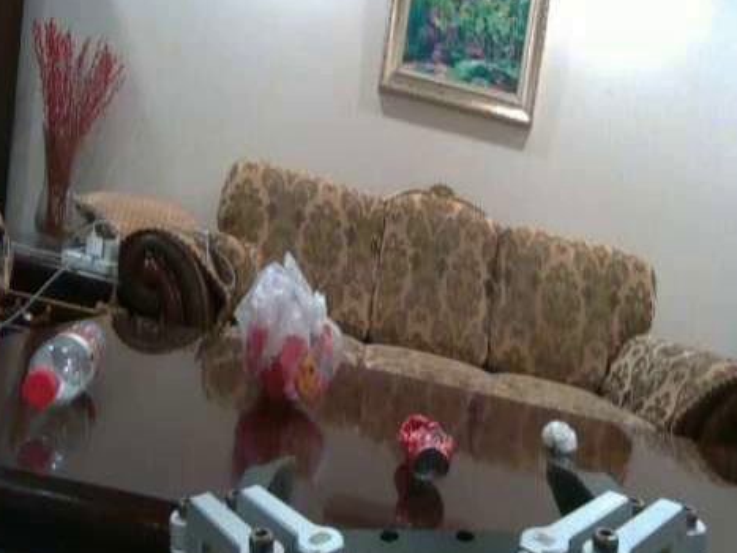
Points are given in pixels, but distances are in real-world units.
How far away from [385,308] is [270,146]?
88.8 cm

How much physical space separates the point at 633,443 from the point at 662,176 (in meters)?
1.823

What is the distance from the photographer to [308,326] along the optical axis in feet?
2.699

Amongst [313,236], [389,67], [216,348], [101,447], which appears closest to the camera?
[101,447]

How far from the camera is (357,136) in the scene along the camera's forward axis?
2.595 metres

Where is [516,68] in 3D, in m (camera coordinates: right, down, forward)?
(0.745, -0.777, 2.566)

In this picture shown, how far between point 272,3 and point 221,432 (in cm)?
224.3

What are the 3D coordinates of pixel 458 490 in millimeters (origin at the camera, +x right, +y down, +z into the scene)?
(117, 208, 653)

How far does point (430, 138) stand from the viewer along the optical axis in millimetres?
2588

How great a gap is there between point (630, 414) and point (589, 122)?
1.230 meters

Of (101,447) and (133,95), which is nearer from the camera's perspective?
(101,447)

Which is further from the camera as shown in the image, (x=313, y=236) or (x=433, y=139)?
(x=433, y=139)

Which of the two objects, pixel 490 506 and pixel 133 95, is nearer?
pixel 490 506

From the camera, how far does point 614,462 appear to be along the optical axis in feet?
3.014

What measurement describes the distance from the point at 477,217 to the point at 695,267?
1210 millimetres

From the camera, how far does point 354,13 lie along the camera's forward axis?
2.578 m

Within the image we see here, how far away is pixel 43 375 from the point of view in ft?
1.929

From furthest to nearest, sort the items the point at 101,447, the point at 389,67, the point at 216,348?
the point at 389,67
the point at 216,348
the point at 101,447

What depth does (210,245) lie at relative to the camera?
184.6cm

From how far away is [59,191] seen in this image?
2430 mm

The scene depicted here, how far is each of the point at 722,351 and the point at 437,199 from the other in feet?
5.235

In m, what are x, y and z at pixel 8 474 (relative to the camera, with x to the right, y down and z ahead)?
(-0.346, 0.143, 0.500)

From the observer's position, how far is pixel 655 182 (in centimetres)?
256.2
